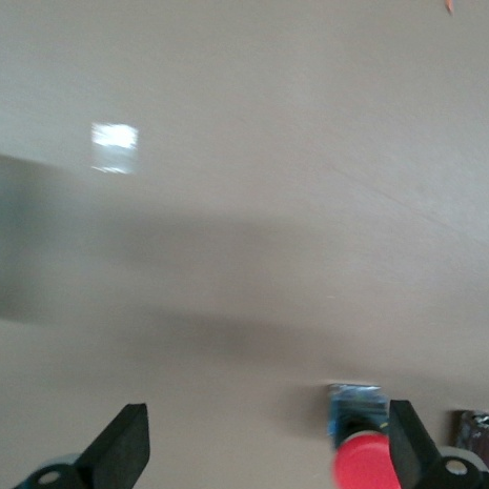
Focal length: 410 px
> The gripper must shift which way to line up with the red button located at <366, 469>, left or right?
right
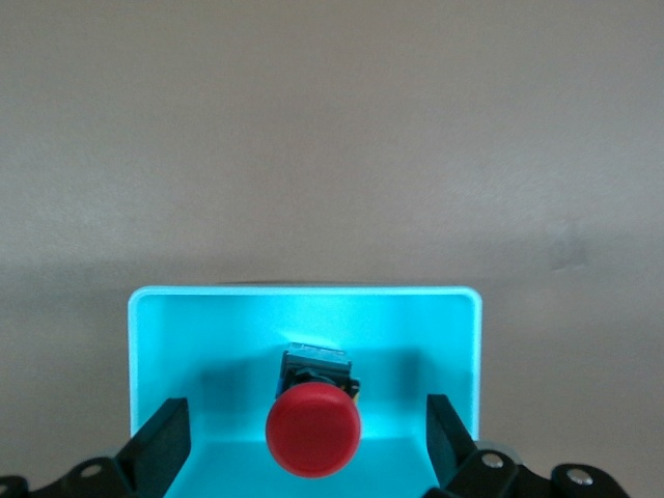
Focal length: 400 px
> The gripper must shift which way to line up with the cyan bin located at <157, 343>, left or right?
left
